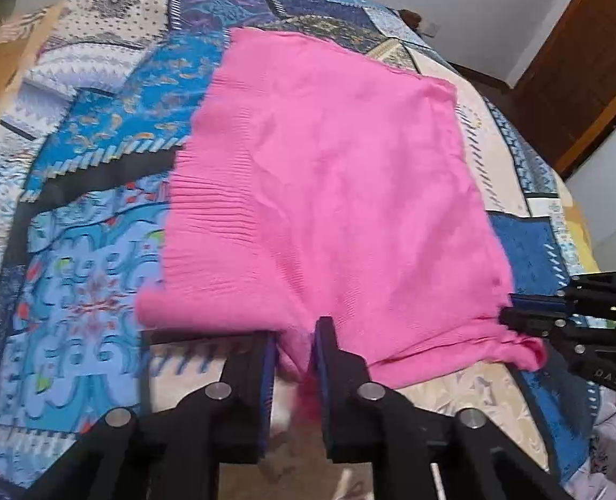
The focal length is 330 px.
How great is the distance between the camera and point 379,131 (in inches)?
10.22

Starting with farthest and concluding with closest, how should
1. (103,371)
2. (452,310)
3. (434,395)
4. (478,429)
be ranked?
1. (452,310)
2. (434,395)
3. (103,371)
4. (478,429)

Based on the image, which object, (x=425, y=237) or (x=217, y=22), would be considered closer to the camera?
(x=425, y=237)

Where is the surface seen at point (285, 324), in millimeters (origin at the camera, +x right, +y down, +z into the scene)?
(-8, 27, 116)

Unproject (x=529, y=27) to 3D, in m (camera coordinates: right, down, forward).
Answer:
(1.514, -1.485, 1.444)

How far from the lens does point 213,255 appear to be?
0.439ft

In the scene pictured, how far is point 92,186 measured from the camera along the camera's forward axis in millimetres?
196

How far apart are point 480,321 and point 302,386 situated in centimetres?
11.9

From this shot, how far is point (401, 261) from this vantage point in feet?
0.587

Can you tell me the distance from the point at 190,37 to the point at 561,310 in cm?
47.3

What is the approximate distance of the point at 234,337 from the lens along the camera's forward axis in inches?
5.19

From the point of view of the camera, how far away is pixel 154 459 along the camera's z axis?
5.9cm

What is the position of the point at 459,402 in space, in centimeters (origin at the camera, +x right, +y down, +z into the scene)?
(7.8, 7.8, 14.2)

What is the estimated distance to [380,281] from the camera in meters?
0.165

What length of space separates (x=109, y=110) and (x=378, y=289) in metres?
0.253

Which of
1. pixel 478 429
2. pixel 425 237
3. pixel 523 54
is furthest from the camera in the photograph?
pixel 523 54

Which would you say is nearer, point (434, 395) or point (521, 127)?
point (434, 395)

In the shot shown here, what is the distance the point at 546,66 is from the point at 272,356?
2.469 metres

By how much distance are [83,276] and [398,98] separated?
0.312 meters

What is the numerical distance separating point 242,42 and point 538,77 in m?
2.292

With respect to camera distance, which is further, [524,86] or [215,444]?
[524,86]

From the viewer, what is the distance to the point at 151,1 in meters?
0.410

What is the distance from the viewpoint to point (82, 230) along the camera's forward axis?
0.568 feet
